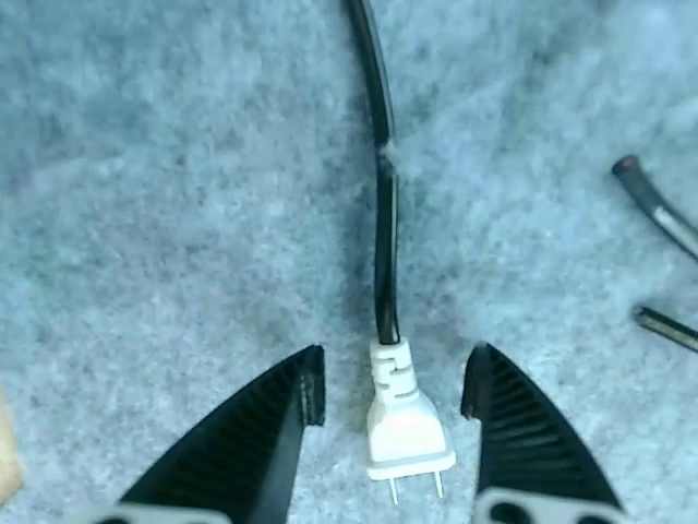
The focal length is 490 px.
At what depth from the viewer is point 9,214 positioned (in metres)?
0.109

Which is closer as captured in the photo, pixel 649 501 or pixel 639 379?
pixel 639 379

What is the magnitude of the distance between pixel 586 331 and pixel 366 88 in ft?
0.294

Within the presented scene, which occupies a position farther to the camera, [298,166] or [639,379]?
[639,379]

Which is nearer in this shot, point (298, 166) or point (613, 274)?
point (298, 166)

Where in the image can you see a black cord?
(384, 239)

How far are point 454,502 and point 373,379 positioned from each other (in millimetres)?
60

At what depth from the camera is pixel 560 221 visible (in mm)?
123

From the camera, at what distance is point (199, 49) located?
99 mm

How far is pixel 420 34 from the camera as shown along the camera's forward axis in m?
0.102

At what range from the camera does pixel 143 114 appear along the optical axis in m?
0.103

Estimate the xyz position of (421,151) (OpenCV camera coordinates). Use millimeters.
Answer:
(14, -26, 112)

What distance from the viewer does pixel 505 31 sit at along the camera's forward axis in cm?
10.4

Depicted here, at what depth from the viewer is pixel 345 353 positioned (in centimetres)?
13.2

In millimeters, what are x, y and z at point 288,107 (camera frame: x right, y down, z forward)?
(-16, -33, 105)

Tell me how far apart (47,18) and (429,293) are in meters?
0.101

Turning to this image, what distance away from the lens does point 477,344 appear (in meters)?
0.129

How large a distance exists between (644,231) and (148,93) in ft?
0.400

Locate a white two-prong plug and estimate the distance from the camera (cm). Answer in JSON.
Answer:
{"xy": [406, 424], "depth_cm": 13.1}
